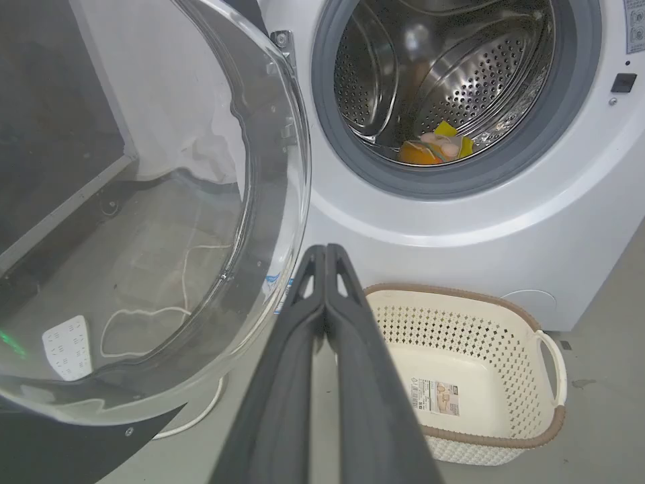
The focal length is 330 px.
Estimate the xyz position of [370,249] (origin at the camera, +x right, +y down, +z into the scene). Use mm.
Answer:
(83, 12, 558)

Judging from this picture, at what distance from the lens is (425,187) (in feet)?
1.62

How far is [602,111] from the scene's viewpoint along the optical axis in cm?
38.4

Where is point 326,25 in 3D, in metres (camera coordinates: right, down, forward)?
(0.006, -0.256, 0.377)

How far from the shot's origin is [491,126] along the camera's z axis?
2.171 ft

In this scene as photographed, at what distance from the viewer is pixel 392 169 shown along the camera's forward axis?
49.5 cm

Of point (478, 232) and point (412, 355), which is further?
point (412, 355)

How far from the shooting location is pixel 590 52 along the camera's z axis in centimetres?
34.6

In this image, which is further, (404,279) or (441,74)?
(441,74)

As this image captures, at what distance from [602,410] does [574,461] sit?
4.53 inches

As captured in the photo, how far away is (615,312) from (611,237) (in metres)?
0.32

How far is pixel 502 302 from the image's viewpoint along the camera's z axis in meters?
0.53

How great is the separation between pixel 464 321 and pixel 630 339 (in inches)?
14.56

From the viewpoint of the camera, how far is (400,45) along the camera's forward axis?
0.70m

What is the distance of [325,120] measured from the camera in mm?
445

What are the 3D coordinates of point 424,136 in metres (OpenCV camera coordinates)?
(0.225, -0.230, 0.704)

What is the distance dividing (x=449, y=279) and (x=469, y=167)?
200 mm

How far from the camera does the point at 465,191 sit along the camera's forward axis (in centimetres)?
48.6

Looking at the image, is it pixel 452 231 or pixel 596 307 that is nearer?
pixel 452 231

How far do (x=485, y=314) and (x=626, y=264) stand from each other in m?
0.52

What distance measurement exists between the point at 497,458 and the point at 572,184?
0.39 meters
